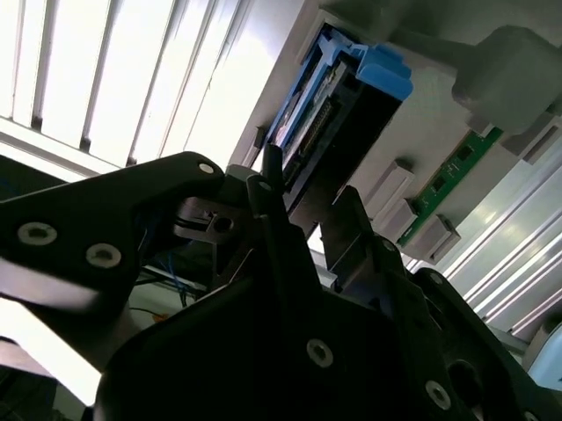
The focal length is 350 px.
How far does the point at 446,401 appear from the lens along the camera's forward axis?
66 mm

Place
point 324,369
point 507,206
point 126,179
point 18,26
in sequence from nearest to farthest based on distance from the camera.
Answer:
point 324,369, point 126,179, point 18,26, point 507,206

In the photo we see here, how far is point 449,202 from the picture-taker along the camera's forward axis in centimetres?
29.8

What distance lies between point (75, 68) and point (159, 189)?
0.230 metres

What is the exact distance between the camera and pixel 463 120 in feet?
0.860

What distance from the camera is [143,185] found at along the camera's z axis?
0.090 meters

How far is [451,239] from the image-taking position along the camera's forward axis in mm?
292

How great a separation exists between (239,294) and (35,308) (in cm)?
3.9

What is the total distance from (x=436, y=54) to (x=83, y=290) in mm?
168

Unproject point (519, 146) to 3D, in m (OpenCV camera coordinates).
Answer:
(0.176, -0.047, 0.254)

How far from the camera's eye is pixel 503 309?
373 mm

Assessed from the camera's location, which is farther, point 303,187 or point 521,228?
point 521,228

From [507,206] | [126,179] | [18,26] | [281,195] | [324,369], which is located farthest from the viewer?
[507,206]

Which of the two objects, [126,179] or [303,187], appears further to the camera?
[303,187]

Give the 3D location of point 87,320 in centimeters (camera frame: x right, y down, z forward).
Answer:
(-3.8, 2.2, 6.7)

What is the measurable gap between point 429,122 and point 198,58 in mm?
179

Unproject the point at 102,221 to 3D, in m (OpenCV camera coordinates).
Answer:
(-0.039, 0.002, 0.075)

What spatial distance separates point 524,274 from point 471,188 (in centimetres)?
13.1

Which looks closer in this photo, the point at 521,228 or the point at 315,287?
the point at 315,287

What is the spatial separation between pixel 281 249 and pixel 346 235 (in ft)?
0.152

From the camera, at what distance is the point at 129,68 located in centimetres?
25.6

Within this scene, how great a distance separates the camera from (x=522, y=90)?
118mm

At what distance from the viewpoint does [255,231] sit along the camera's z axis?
0.315 ft
